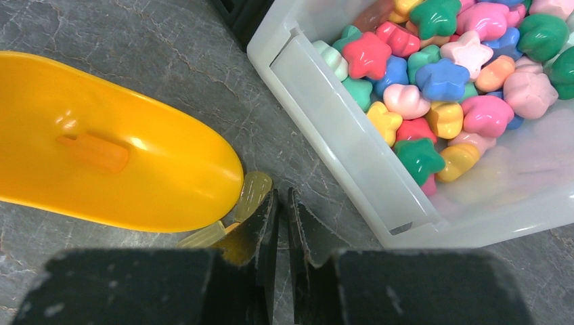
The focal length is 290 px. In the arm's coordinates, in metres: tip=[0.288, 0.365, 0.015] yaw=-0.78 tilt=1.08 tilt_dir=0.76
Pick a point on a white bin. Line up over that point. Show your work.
White bin: pixel (509, 200)
Where the gripper would land: (282, 197)
Offset right in the image ≈ 0.072 m
Offset up in the image ≈ -0.006 m
Image right, in the arm's axes = (cos(yaw), sin(yaw)) = (cos(-0.78), sin(-0.78)) = (0.711, -0.703)
Image up, in the arm's axes = (-sin(yaw), cos(yaw)) = (0.703, 0.711)
Move = offset right · image right + offset up · image up = 0.072 · (0.711, -0.703) + (-0.006) · (0.703, 0.711) = (0.047, -0.055) m
New position = tip + move = (0.288, 0.365) + (0.047, -0.055) = (0.335, 0.310) m
Length of the move = √(0.047² + (-0.055)²) = 0.072 m
Already lined up (within 0.02 m)? 0.072 ≥ 0.02, so no
